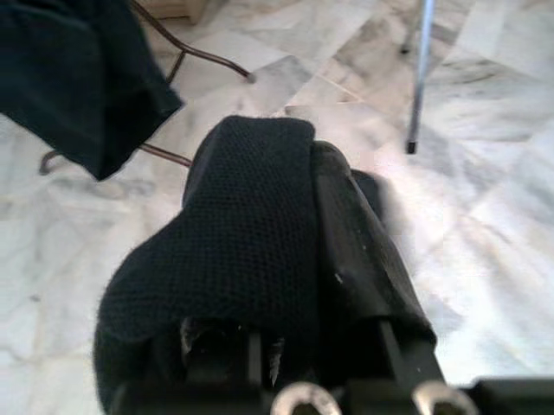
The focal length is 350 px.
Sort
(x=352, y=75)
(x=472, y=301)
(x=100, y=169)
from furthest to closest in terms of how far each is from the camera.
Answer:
(x=352, y=75) → (x=472, y=301) → (x=100, y=169)

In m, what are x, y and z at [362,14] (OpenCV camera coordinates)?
(0.292, -0.648, 1.198)

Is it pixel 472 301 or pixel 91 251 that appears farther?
pixel 91 251

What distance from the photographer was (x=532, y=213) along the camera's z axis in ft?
2.530

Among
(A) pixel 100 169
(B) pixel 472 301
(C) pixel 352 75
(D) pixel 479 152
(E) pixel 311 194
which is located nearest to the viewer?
(E) pixel 311 194

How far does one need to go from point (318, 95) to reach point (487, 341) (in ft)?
2.474

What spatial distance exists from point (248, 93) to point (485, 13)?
0.778 meters

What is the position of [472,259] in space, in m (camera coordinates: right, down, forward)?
(0.417, 0.122, 0.746)

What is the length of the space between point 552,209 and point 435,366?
0.900 metres

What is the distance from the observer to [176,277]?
0.229 feet

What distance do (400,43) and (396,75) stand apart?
0.144 m

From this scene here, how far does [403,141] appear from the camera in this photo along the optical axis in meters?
0.916

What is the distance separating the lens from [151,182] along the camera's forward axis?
100.2 cm

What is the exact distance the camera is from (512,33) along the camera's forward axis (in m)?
1.023

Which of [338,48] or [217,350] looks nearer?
[217,350]

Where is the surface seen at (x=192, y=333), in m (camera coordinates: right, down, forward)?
(-0.018, 0.028, 0.074)

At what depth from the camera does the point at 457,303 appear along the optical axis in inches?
27.92

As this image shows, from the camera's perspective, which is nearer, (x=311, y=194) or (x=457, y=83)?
(x=311, y=194)

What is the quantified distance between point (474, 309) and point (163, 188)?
812 mm

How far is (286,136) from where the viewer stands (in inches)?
2.97

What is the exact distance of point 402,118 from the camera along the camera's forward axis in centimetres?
95.1

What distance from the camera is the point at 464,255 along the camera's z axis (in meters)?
0.753

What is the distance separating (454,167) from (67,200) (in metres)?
1.078
